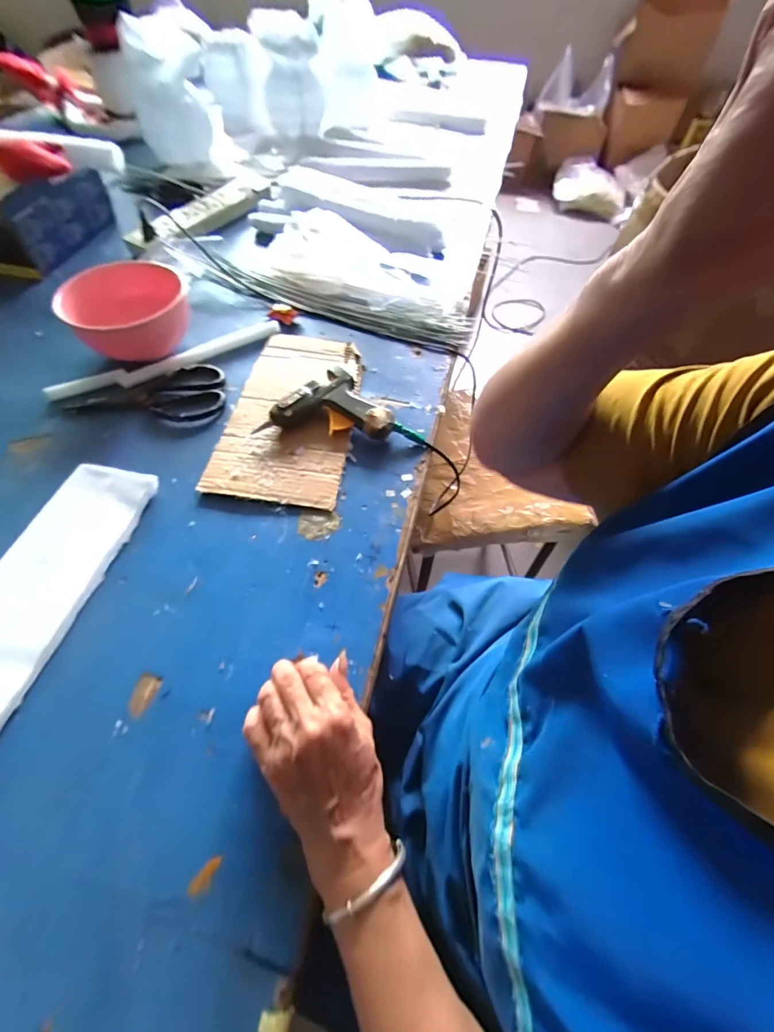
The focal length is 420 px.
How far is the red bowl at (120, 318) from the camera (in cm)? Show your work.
Edges: (51, 309), (190, 309)
Physical size across the line of sight: about 17.9 cm
Size in the image = 190 - 51 = 139 px
Distance from the camera = focal length * physical size / size in the image = 420 * 17.9 / 139 = 54.1 cm
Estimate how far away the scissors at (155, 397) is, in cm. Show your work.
Edges: (61, 409), (223, 372)
Physical size across the line of sight: about 20.8 cm
Size in the image = sqrt((223 - 61)^2 + (409 - 372)^2) = 166 px
Distance from the camera = focal length * physical size / size in the image = 420 * 20.8 / 166 = 52.6 cm
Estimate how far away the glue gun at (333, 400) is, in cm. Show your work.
Edges: (254, 428), (388, 435)
Physical size across the line of sight: about 15.9 cm
Size in the image = sqrt((388 - 254)^2 + (435 - 428)^2) = 134 px
Distance from the camera = focal length * physical size / size in the image = 420 * 15.9 / 134 = 49.8 cm
